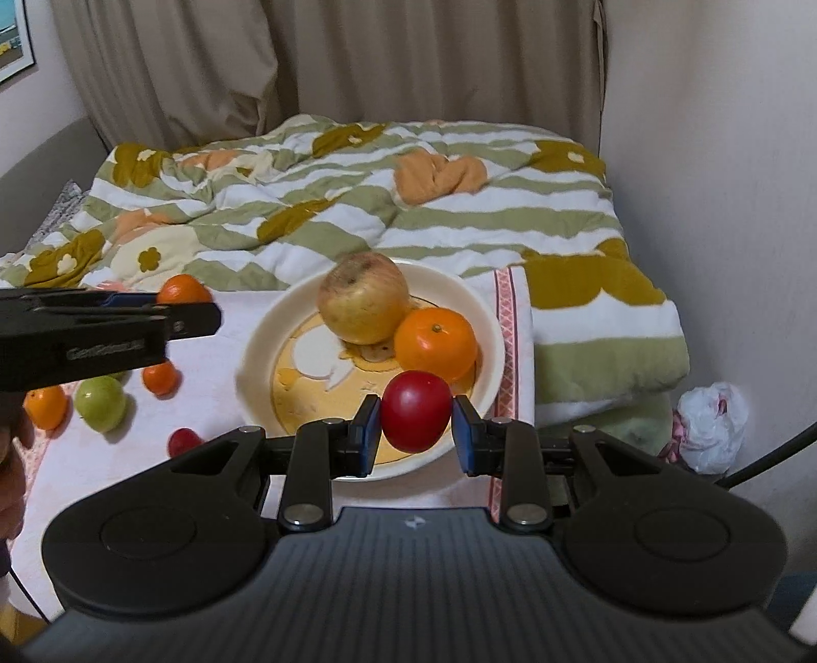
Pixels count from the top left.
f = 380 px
Question: Grasp planning: width of the large yellowish apple, in centimeters? Number only.
Answer: 6.8

Question: Could you check which is nearer to the camera, the red cherry tomato located at (x=415, y=408) or the big orange located at (x=435, y=341)?
Answer: red cherry tomato

Question: Based on this photo, what's the distance between the big orange located at (x=435, y=341) and the red cherry tomato located at (x=415, y=408), in centimeters? Number only.
Answer: 12.6

